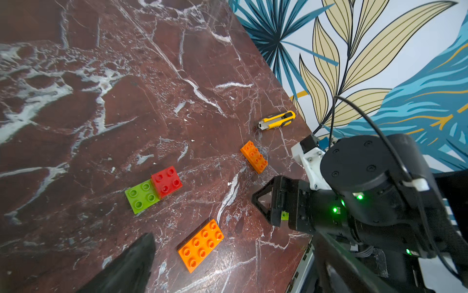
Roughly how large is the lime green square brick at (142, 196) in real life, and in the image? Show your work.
Real size: about 3.2 cm
Opposite edges: (137, 185), (147, 207)
Size in pixels = sqrt((147 - 137)^2 + (207 - 185)^2) = 24 px
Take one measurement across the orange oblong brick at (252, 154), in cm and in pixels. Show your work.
Real size: about 6.3 cm
Opposite edges: (245, 144), (264, 169)
Size in pixels = sqrt((264 - 245)^2 + (169 - 144)^2) = 31 px
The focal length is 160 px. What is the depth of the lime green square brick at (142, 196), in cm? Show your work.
Depth = focal length * real size / size in pixels = 160 * 3.2 / 24 = 21.3 cm
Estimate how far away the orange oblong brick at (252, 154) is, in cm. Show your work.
Depth = focal length * real size / size in pixels = 160 * 6.3 / 31 = 32.5 cm
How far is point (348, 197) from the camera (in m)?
0.15
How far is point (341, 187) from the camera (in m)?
0.14
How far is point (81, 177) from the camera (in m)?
0.20
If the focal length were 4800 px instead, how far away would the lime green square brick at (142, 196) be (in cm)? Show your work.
Depth = focal length * real size / size in pixels = 4800 * 3.2 / 24 = 640.0 cm
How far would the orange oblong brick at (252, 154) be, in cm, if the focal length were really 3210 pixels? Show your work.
Depth = focal length * real size / size in pixels = 3210 * 6.3 / 31 = 652.4 cm
